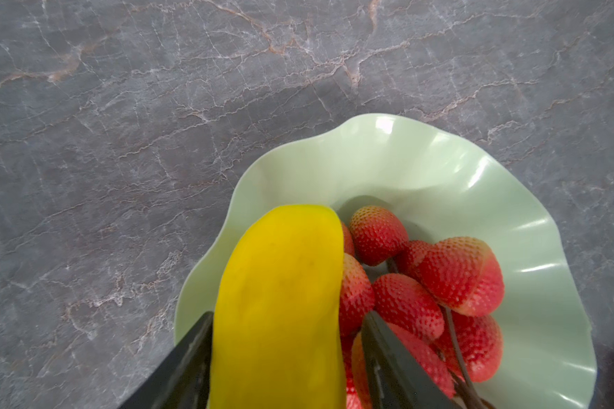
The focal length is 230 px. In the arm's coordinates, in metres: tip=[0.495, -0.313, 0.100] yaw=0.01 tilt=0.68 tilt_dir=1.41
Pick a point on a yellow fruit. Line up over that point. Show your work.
Yellow fruit: at (275, 298)
Going straight down, the gripper lands at: (286, 326)
Gap right in the picture ≈ -0.006 m
Gap up in the picture ≈ 0.013 m
Picture right, in the arm's axes = (cos(yaw), sin(yaw)) = (cos(0.01), sin(0.01)) = (1.000, 0.010)
Picture up, in the arm's axes = (-sin(yaw), cos(yaw)) = (-0.010, 1.000)
Move = gap right × picture right + gap up × picture up = -0.006 × (1.000, 0.010) + 0.013 × (-0.010, 1.000) = (-0.006, 0.013) m
New position = tip + move = (0.495, -0.313) + (-0.006, 0.013) = (0.489, -0.300) m
Length of the move = √((-0.006)² + 0.013²) = 0.014 m
Already lined up (within 0.02 m)? 0.014 < 0.02, so yes
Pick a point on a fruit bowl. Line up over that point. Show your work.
Fruit bowl: at (420, 165)
Going straight down, the gripper lands at: (286, 326)
Gap right in the picture ≈ 0.095 m
Gap up in the picture ≈ 0.079 m
Picture right, in the arm's axes = (cos(yaw), sin(yaw)) = (cos(0.01), sin(0.01)) = (1.000, 0.010)
Picture up, in the arm's axes = (-sin(yaw), cos(yaw)) = (-0.010, 1.000)
Move = gap right × picture right + gap up × picture up = 0.095 × (1.000, 0.010) + 0.079 × (-0.010, 1.000) = (0.094, 0.080) m
New position = tip + move = (0.495, -0.313) + (0.094, 0.080) = (0.589, -0.233) m
Length of the move = √(0.094² + 0.080²) = 0.123 m
Already lined up (within 0.02 m)? 0.123 ≥ 0.02, so no
